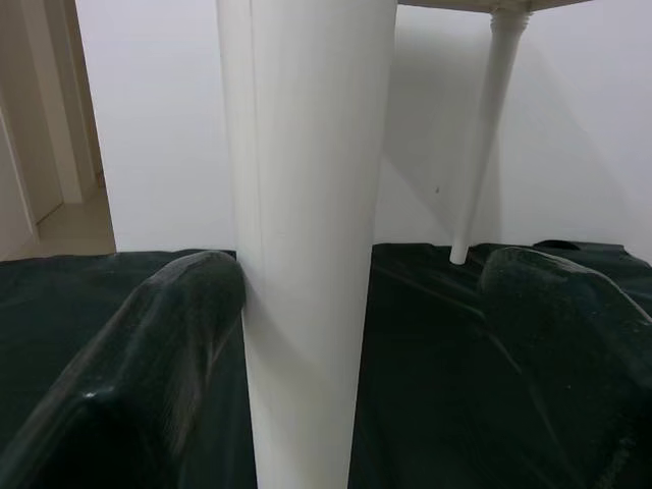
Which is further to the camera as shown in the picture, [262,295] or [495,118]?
[495,118]

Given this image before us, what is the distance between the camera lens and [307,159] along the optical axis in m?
0.083

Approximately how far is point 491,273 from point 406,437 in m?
0.289

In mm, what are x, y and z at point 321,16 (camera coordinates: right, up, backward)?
(-1, 40, -73)

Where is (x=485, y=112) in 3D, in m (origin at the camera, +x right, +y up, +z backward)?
(0.185, 0.156, -0.490)

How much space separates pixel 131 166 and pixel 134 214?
68 mm

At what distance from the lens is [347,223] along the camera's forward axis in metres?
0.092

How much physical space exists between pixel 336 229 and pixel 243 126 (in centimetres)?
2.9

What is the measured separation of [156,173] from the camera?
56.6 centimetres

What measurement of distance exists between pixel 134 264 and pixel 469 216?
488mm

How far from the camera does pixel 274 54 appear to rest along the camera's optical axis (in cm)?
7.7

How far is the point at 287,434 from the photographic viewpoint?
0.114 metres

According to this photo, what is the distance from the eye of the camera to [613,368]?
58 mm

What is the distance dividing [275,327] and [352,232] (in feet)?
0.096

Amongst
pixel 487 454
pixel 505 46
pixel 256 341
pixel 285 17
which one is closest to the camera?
pixel 285 17

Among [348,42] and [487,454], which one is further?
[487,454]

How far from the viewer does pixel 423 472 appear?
308 millimetres

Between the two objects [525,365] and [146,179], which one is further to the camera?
[146,179]

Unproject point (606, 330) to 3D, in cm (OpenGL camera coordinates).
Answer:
(4.2, -1.3, -6.2)

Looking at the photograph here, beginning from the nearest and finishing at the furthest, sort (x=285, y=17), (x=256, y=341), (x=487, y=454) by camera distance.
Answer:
(x=285, y=17), (x=256, y=341), (x=487, y=454)

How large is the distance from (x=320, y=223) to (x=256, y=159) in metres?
0.019

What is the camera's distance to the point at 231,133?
0.090 meters

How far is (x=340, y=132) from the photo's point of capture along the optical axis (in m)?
0.082
